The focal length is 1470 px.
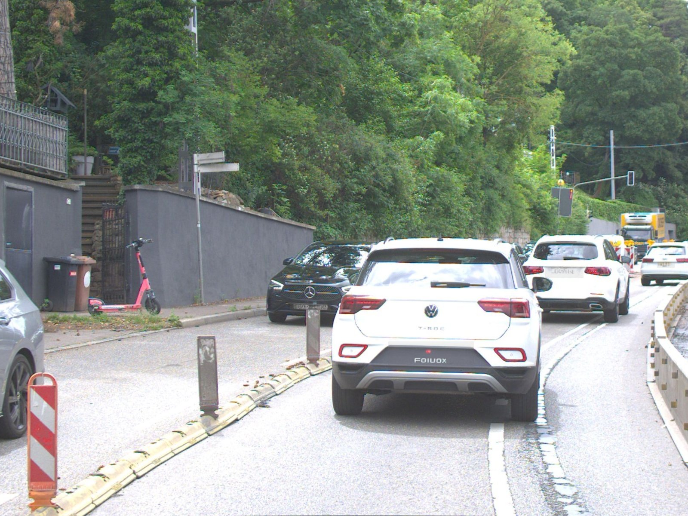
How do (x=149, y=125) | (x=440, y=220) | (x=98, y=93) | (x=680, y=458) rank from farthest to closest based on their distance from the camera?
(x=440, y=220) > (x=98, y=93) > (x=149, y=125) > (x=680, y=458)

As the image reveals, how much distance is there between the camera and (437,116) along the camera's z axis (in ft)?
166

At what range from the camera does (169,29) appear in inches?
1131

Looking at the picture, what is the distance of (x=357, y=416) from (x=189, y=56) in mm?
17729

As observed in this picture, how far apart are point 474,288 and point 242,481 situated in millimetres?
3098

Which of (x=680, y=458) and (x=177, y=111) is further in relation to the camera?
(x=177, y=111)

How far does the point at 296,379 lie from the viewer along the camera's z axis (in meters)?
15.3

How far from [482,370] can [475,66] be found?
1863 inches

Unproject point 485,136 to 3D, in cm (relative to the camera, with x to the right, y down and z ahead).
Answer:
(553, -473, 5764)

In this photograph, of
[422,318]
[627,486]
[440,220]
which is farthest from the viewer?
[440,220]

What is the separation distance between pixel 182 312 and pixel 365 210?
1592cm

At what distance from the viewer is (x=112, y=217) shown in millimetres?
30836

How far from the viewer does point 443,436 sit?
1183 cm

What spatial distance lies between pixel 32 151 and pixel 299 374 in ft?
30.7

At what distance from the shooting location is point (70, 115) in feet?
101

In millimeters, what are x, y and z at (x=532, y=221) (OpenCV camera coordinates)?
(9198, -1771, 71833)

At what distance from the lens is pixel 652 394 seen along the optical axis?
603 inches

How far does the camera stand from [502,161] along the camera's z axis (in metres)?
63.2

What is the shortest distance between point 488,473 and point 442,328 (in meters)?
1.88

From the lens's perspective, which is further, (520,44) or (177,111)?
(520,44)

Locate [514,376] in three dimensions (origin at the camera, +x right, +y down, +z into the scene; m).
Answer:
(1.34, 0.92, 11.58)

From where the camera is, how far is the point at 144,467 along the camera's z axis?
9.45 m

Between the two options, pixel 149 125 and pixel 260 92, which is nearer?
pixel 149 125
